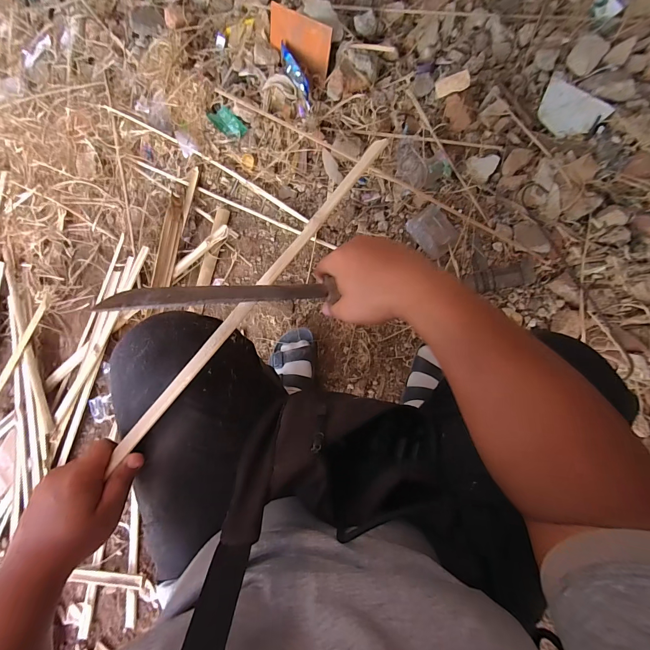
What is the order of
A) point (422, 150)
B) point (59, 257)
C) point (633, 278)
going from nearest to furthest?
point (633, 278), point (422, 150), point (59, 257)

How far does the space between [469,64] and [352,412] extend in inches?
38.80

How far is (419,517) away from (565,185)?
81.6 centimetres

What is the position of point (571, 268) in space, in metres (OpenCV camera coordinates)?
(0.556, -0.127, 0.713)

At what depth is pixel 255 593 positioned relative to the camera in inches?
9.56

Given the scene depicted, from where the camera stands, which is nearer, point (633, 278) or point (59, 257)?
point (633, 278)

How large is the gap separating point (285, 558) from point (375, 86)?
105.2 centimetres

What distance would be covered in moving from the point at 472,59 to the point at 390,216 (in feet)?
1.57

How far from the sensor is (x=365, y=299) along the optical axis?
296 mm

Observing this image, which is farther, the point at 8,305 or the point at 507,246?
the point at 8,305

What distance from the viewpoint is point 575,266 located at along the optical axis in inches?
27.97

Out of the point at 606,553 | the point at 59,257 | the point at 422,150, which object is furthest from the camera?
the point at 59,257

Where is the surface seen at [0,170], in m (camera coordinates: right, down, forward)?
(-0.972, -0.461, 0.946)

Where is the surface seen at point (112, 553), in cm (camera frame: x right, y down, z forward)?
(-49.7, 53.4, 73.9)

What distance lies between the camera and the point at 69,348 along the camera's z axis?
0.89m

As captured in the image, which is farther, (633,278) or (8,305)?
(8,305)

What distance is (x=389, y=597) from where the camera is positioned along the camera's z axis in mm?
225

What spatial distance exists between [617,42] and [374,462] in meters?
1.22

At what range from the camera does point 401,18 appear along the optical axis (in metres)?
0.87

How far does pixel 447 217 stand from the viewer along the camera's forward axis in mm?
796

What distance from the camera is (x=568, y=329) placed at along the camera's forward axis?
0.69 m

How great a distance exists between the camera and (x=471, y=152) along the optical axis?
2.648ft

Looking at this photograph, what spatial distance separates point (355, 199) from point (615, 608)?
0.83m
